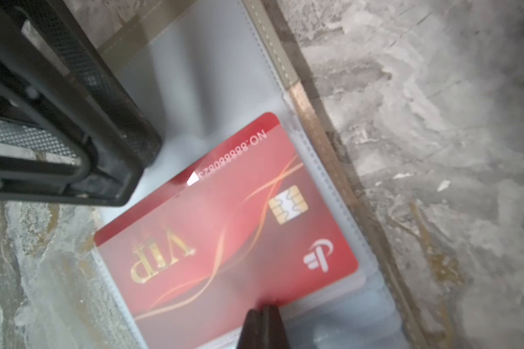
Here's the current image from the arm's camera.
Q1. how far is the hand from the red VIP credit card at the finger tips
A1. The straight-line distance between the gripper tips and the red VIP credit card is 1 inch.

